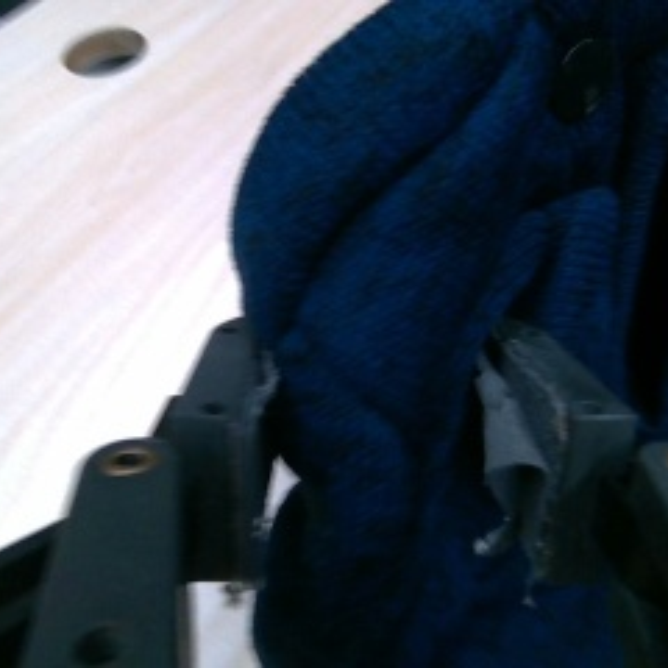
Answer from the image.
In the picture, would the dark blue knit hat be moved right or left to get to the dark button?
right
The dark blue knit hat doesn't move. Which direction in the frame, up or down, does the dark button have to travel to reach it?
down
